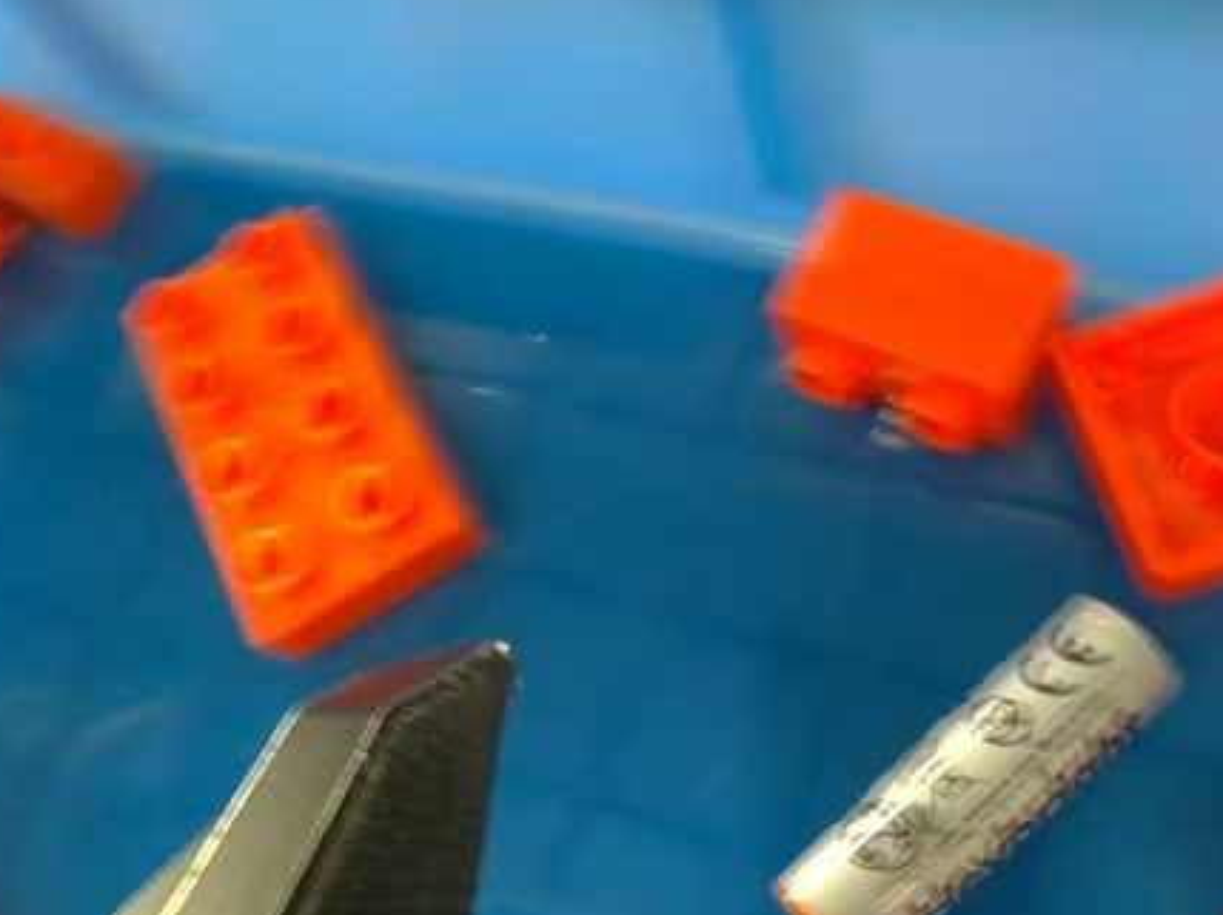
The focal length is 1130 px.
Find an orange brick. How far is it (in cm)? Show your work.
Location: (323, 488)
Endpoints: (188, 483), (403, 376)
Apparent size = sqrt((403 - 188)**2 + (483 - 376)**2) = 240 px
True size ~ 3.3 cm
Distance from the camera = focal length * true size / apparent size = 1130 * 3.3 / 240 = 15.5 cm
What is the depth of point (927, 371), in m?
0.135
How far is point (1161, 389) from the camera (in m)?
0.135
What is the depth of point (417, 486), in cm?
15.1
